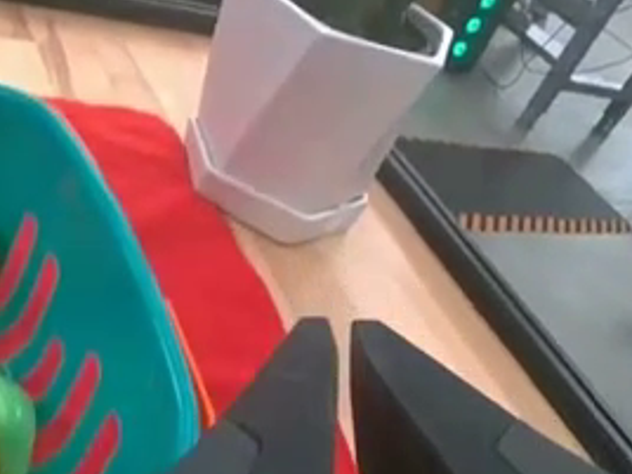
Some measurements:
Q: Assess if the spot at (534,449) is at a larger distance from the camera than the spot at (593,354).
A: no
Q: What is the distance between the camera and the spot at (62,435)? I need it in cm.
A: 28.5
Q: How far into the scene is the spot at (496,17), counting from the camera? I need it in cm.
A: 382.6
